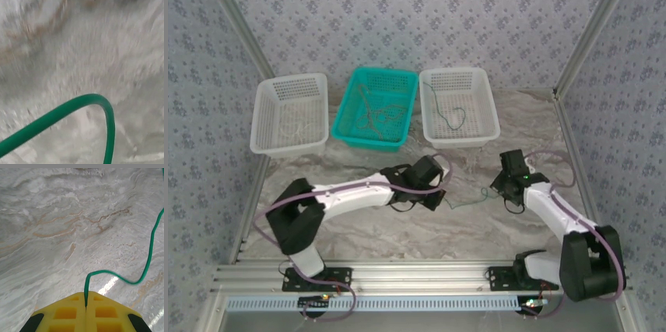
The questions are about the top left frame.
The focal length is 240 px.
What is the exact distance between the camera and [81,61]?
0.146 m

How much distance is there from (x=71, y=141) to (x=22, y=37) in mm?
74

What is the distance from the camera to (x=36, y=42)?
0.155 meters

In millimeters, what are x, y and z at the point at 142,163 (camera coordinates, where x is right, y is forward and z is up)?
(35, 133, -47)

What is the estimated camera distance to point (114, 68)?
140 millimetres

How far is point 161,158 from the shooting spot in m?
0.130

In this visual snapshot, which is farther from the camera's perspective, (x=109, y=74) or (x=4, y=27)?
(x=4, y=27)

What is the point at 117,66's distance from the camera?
0.456 feet

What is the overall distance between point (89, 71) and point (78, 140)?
0.141 feet

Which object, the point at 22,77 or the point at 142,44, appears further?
the point at 22,77

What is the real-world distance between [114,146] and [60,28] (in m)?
0.079

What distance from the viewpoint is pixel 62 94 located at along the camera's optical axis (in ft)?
0.488

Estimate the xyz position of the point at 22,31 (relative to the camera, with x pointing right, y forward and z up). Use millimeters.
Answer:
(-38, 158, 32)

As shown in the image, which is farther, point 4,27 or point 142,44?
point 4,27

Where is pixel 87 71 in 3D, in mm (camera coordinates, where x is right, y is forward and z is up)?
(4, 144, 6)

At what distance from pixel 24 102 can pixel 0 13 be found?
0.199ft

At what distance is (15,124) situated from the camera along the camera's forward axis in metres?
0.158

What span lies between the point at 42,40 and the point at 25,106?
0.145 feet

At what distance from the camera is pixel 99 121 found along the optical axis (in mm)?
141

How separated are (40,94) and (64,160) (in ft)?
0.147

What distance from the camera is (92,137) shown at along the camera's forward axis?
0.142m
